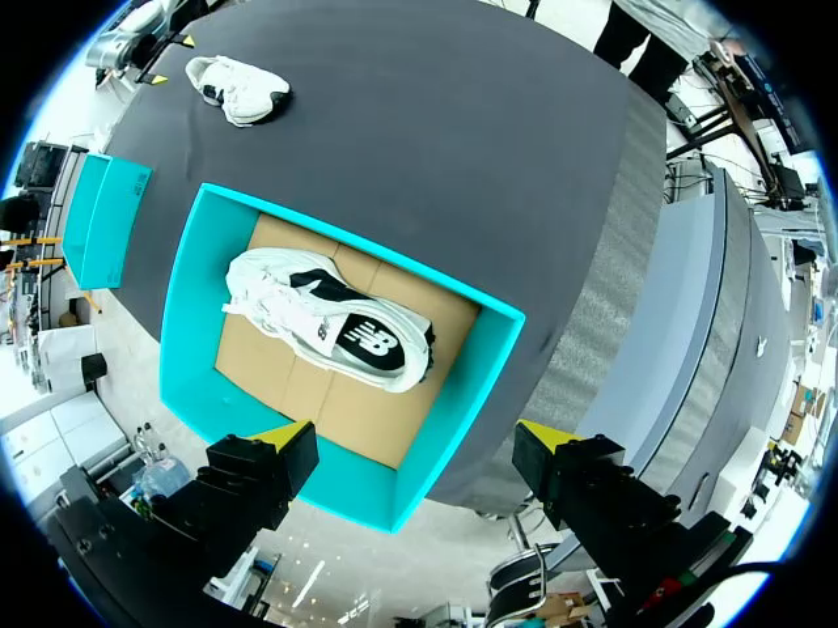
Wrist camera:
Planning a pinch grasp on the shoe at pixel 292,293: how wide is it?

9.2 centimeters

